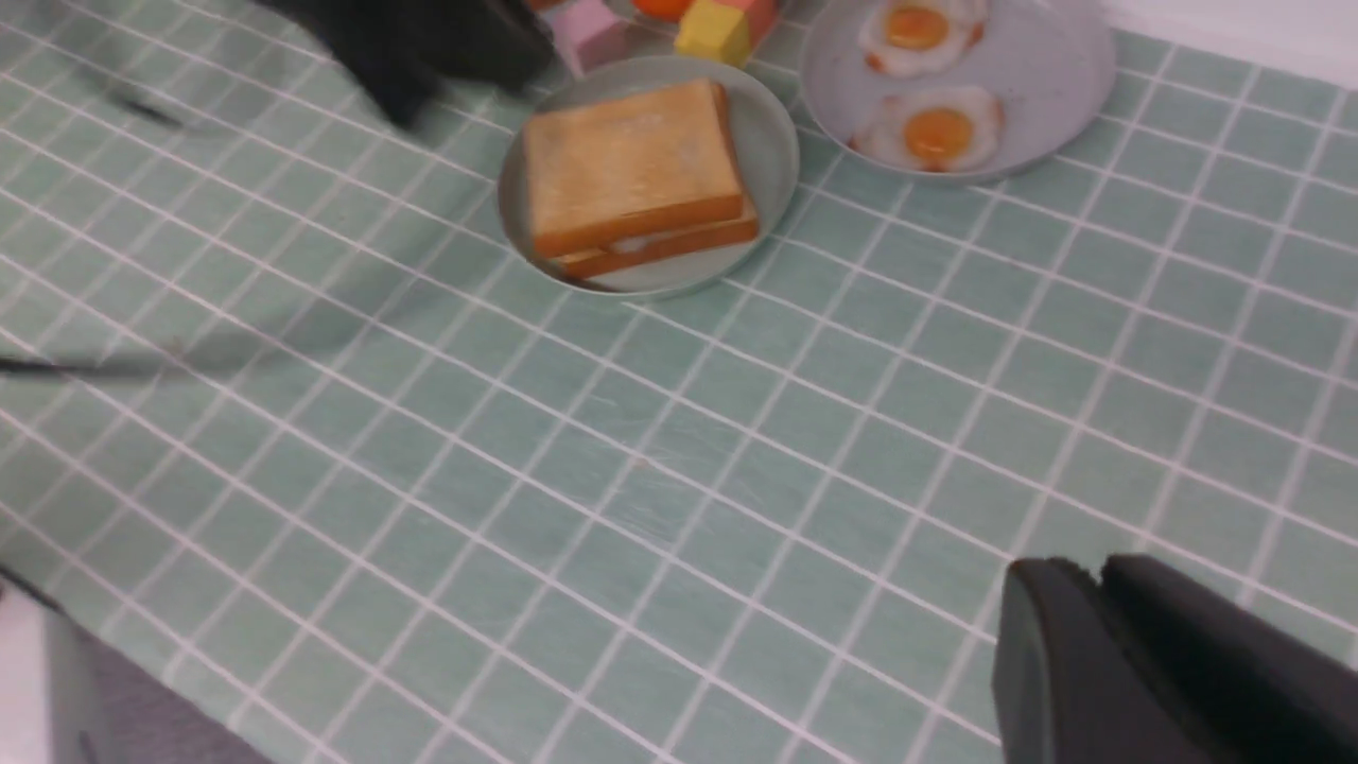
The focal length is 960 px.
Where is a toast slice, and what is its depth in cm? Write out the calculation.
Pixel: (633, 173)
Endpoints: (528, 188), (732, 146)
Size in pixels = sqrt((732 - 528)^2 + (188 - 146)^2) = 208 px
True size: about 11.8 cm
Distance from the camera = focal length * true size / size in pixels = 960 * 11.8 / 208 = 54.5 cm
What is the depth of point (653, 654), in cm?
46.0
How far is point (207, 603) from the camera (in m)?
0.51
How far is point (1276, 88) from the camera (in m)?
0.57
